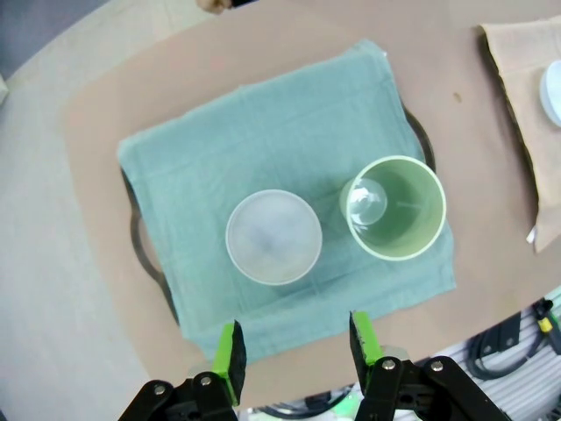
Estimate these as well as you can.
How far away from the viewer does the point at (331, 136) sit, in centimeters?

The camera sees the point at (331, 136) at a depth of 40.9 cm.

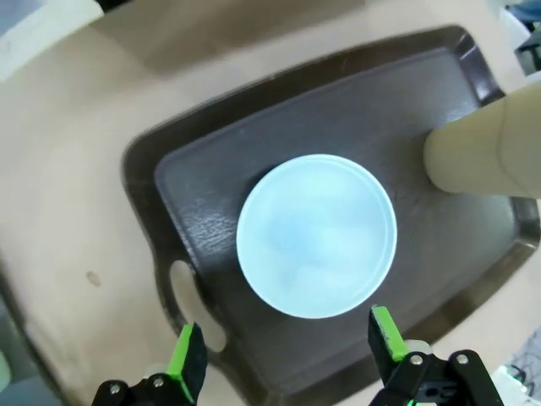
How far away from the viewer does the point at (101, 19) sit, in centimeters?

The camera sees the point at (101, 19) at a depth of 22.0 cm.

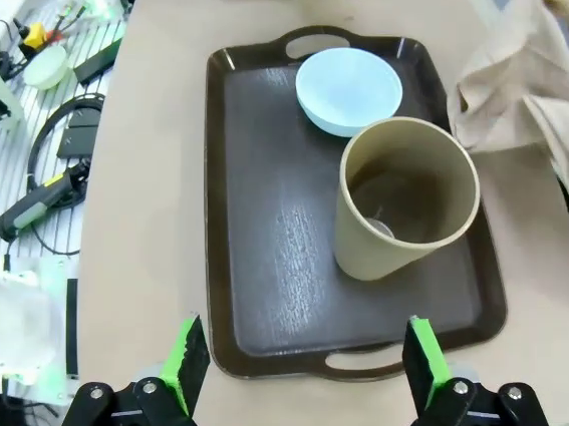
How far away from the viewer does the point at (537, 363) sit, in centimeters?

The camera sees the point at (537, 363) at a depth of 29.9 cm.

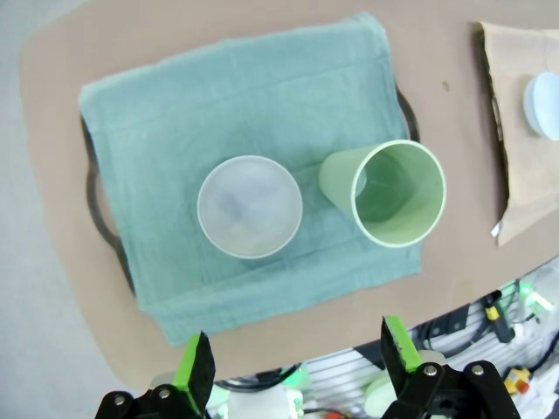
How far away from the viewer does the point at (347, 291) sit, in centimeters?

The camera sees the point at (347, 291) at a depth of 45.5 cm.

